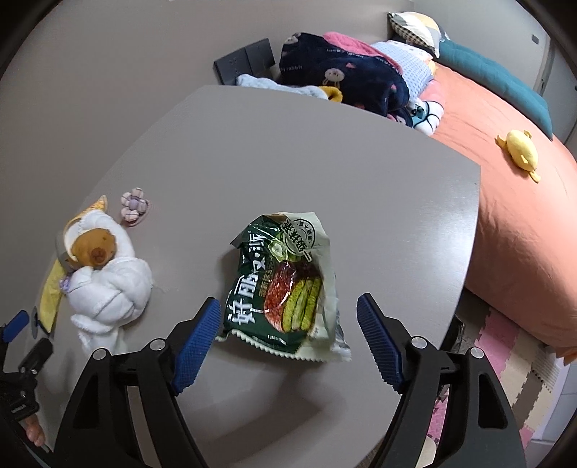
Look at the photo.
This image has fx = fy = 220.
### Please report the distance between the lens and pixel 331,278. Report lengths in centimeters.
That's 12.9cm.

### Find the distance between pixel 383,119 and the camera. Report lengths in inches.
Looks like 8.8in.

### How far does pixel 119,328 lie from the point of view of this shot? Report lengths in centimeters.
About 14.2cm from the camera.

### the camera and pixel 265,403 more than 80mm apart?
yep

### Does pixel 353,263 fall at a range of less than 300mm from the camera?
yep

